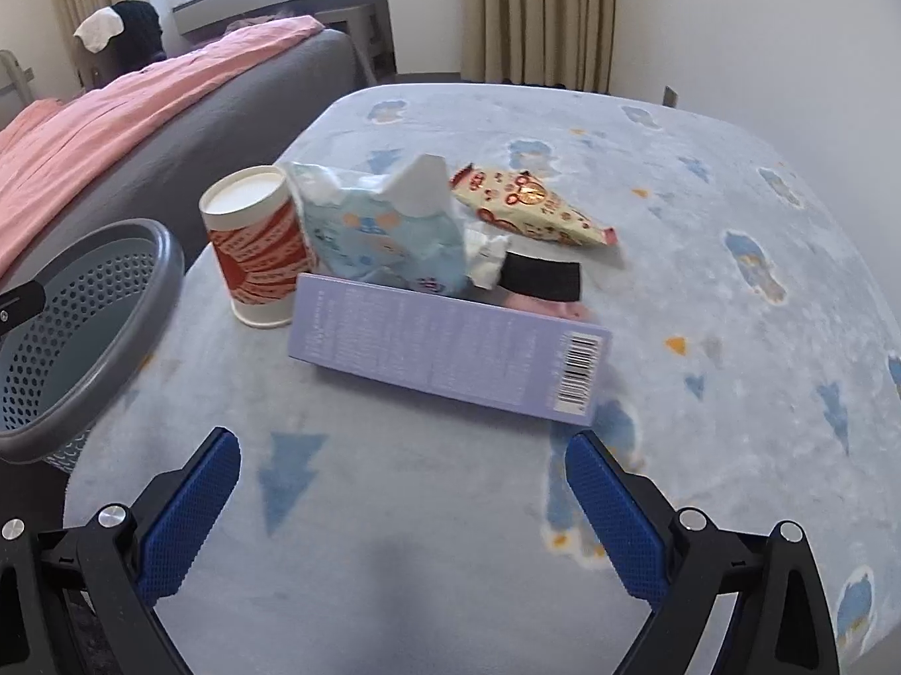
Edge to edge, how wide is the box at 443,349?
0.044 m
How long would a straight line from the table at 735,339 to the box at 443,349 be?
0.198 m
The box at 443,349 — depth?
0.177 m
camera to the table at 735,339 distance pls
0.199 m
